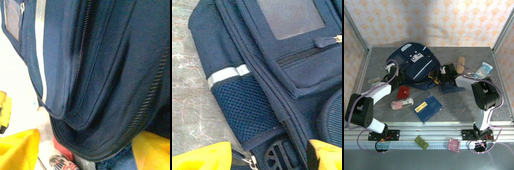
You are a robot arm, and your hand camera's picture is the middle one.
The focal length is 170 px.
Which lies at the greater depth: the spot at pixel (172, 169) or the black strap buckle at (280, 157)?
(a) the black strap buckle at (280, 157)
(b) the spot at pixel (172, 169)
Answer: a
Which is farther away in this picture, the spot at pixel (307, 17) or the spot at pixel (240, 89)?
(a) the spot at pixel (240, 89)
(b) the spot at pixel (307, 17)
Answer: b
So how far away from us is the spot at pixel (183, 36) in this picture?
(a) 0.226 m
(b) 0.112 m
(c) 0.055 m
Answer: a
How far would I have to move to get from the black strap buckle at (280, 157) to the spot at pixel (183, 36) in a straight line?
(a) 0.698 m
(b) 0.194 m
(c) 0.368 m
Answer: b
